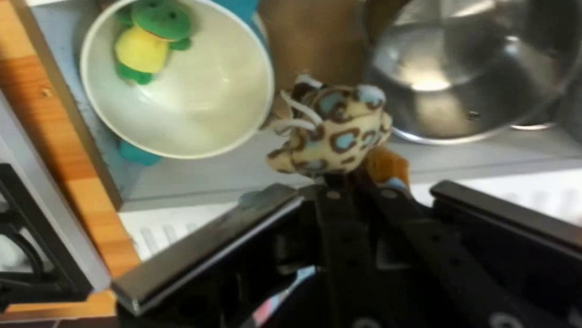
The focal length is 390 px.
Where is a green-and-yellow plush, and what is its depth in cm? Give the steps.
Pixel: (144, 47)
Opposite edges: (116, 40), (190, 40)
Size in the image = 190 - 116 = 74 px
Real size ≈ 4.9 cm
Depth = focal length × real size / size in the image = 390 × 4.9 / 74 = 25.8 cm
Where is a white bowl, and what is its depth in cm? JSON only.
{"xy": [211, 84], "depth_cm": 28.6}
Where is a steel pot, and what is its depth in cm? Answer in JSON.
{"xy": [475, 52], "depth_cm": 28.4}
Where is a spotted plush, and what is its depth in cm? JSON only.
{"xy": [335, 138], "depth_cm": 15.0}
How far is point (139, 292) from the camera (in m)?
0.084
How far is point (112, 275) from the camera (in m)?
0.318
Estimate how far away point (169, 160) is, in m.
0.317
